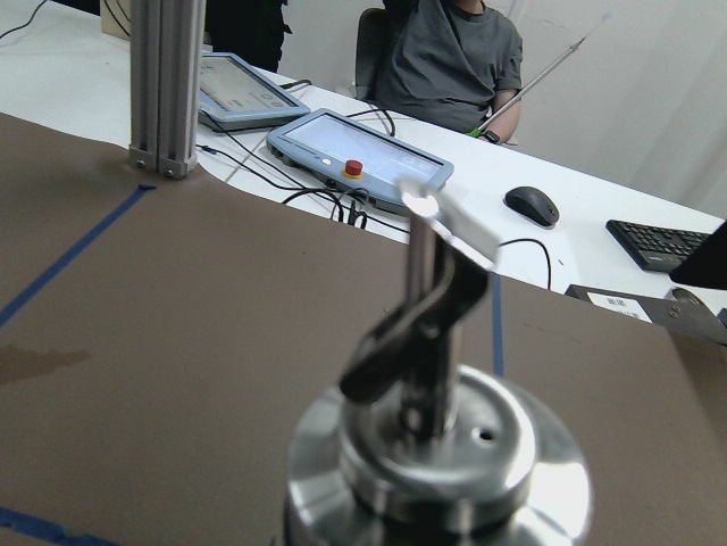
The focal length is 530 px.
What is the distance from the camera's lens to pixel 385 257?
0.582 meters

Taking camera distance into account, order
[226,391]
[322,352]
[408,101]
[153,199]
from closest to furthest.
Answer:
[226,391] < [322,352] < [153,199] < [408,101]

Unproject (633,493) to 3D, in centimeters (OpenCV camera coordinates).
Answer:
(21.5, 17.8, 42.0)

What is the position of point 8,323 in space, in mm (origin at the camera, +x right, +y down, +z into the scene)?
(-266, 39, 391)

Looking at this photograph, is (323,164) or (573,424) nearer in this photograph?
(573,424)

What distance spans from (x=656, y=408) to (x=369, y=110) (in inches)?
33.31

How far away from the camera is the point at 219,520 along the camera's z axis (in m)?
0.323

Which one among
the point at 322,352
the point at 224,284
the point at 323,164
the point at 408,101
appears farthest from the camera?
the point at 408,101

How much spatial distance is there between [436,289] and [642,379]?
477 mm

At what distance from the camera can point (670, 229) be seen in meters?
1.070

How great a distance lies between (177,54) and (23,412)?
0.345 metres

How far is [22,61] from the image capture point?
945mm

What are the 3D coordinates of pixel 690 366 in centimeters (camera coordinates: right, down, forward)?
(35.4, 10.4, 57.1)

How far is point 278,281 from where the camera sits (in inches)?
19.96

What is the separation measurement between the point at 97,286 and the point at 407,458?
1.223 ft

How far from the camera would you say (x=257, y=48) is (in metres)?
1.307

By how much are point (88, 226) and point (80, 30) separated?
865 millimetres

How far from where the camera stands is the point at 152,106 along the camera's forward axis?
539 mm

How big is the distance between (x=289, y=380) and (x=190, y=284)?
0.133m

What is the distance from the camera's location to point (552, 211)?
97.3cm

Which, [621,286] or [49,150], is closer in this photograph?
[49,150]

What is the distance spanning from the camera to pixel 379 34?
1.610m

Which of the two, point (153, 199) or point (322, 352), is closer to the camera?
point (322, 352)
